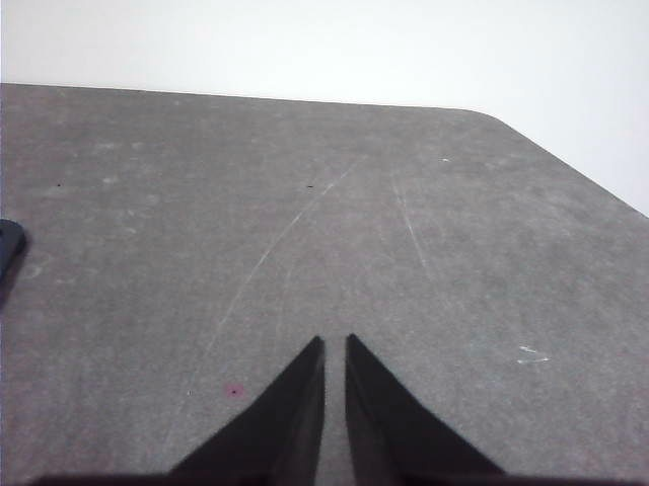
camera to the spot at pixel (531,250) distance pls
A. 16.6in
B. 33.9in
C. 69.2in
A. 16.6in

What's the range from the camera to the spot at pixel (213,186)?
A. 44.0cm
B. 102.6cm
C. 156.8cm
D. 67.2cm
A. 44.0cm

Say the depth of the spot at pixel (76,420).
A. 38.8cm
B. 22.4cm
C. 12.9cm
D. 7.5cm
B. 22.4cm

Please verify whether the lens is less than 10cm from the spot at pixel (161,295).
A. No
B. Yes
A. No

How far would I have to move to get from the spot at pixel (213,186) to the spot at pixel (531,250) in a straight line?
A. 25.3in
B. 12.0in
B. 12.0in

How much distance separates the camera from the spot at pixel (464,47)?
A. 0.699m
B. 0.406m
A. 0.699m

